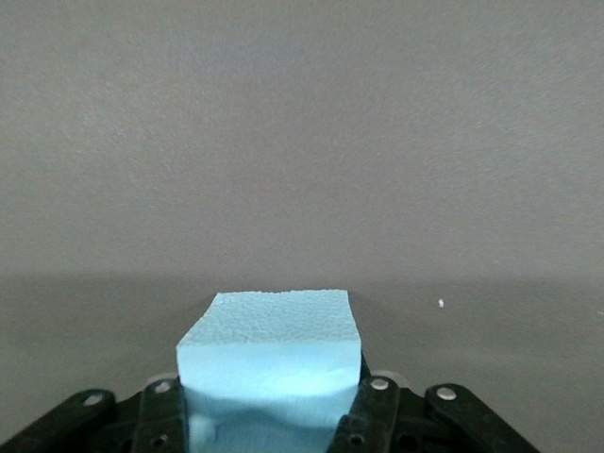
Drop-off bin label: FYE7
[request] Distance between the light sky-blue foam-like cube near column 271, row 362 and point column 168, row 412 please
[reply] 3.1 centimetres
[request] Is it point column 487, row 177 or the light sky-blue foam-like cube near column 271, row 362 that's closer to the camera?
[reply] the light sky-blue foam-like cube near column 271, row 362
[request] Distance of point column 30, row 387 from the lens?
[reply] 17.6 centimetres
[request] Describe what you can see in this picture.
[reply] A light blue foam-like block sits between two black gripper fingers above a plain grey surface, with a tiny white speck off to the right.
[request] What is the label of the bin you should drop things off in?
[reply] The drop-off bin's label is FYE7.
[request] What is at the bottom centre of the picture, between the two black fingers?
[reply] It is a light blue block with a rough, foam-like top.
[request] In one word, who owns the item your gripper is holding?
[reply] Unknown
